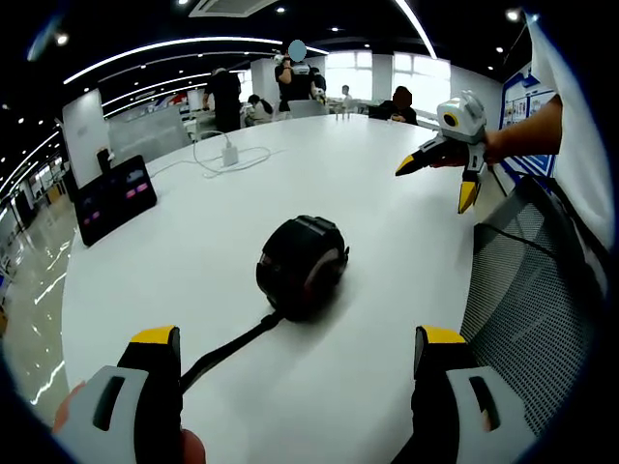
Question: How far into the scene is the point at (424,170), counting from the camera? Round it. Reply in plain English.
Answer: It's roughly 20 inches from the lens.

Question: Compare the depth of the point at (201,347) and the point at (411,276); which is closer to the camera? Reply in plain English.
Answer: The point at (201,347) is nearer the lens.

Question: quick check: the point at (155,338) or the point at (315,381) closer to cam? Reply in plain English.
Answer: The point at (155,338) is closer.

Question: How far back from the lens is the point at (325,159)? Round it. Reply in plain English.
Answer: Estimated at 22 inches.

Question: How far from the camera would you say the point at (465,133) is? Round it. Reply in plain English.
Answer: Estimated at 8 inches.

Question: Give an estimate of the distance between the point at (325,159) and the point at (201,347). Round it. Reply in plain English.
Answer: That's roughly 21 inches.

